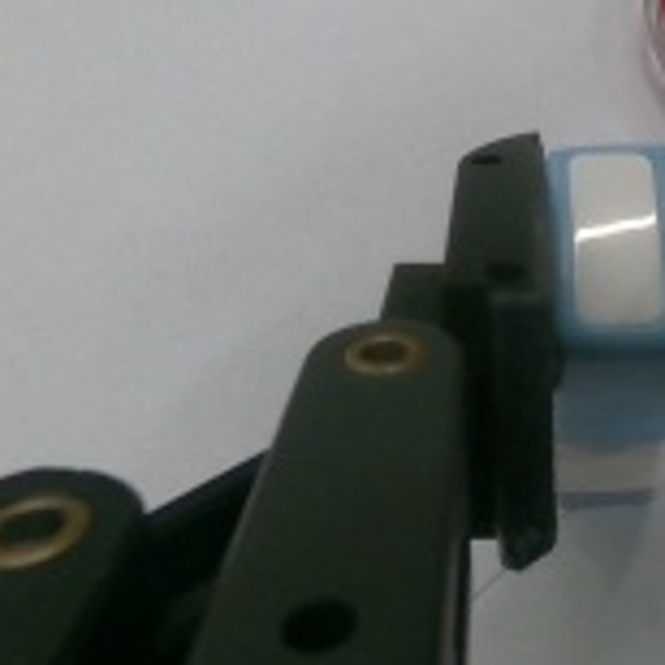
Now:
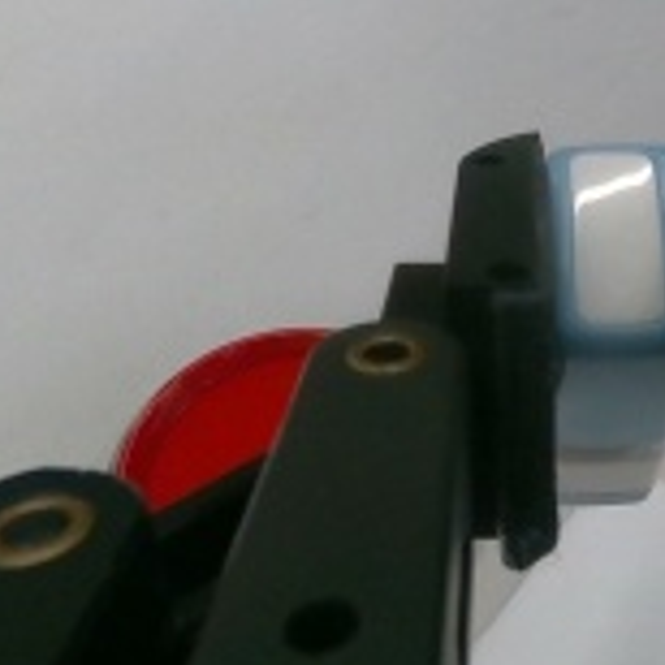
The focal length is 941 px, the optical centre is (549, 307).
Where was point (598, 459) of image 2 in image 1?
moved
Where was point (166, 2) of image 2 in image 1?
out of view
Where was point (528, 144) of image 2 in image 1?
on the gripper
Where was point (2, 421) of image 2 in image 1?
out of view
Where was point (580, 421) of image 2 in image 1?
moved
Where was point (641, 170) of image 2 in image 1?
moved
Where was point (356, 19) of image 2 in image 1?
out of view
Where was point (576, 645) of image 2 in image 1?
out of view
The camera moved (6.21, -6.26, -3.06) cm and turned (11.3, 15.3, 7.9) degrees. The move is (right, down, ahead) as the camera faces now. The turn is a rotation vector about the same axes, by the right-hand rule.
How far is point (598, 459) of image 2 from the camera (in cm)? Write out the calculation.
Same point in image 1: it moved, so can't triangulate
Depth by eye ≈ 12.2 cm
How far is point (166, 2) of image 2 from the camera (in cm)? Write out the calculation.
Same point in image 1: out of view, so can't triangulate
Depth by eye ≈ 32.5 cm
